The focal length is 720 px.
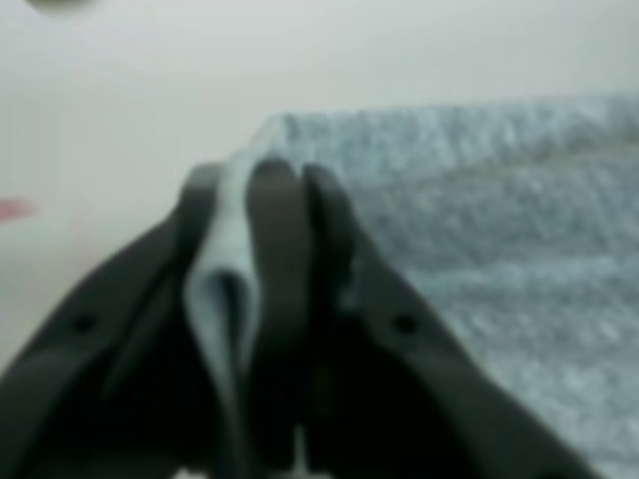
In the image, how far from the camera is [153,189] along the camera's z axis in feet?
1.264

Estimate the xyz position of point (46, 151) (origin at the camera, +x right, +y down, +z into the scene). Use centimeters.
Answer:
(-16.0, -5.2, 40.7)

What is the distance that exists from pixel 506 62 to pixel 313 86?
0.324 feet

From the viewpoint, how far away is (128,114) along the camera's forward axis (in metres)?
0.405

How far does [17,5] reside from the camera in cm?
45.0

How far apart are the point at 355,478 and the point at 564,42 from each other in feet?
1.074

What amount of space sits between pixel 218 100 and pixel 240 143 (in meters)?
0.031

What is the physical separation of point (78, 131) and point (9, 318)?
0.375ft

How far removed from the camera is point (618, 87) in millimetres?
358

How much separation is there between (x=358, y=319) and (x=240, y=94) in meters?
0.323

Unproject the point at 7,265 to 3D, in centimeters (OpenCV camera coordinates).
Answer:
(-17.4, 1.5, 38.5)

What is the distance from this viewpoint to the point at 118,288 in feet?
0.297

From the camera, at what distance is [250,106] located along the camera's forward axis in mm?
392

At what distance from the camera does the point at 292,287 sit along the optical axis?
0.306 ft

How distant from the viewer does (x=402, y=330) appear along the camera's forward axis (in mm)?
90

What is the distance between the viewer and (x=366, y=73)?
1.267ft

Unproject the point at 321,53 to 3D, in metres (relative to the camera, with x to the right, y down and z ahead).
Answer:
(0.000, -0.102, 0.396)

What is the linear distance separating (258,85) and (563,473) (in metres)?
0.351
